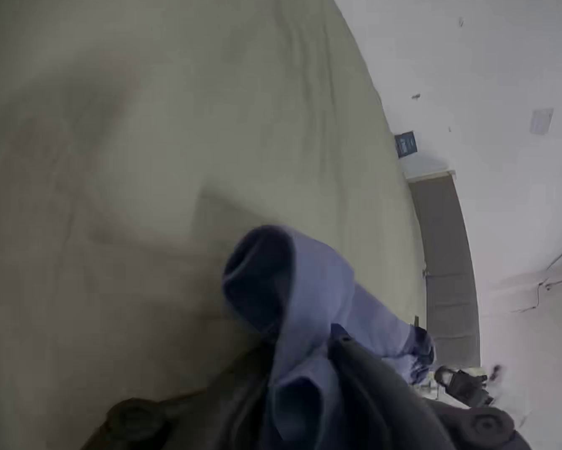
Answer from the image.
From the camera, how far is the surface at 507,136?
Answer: I'd estimate 89.3 centimetres.
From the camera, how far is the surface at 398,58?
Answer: I'd estimate 76.7 centimetres.
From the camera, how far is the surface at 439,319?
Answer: I'd estimate 90.6 centimetres.
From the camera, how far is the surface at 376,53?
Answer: I'd estimate 77.8 centimetres.
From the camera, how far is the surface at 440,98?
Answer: I'd estimate 87.4 centimetres.
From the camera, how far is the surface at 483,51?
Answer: I'd estimate 57.4 centimetres.
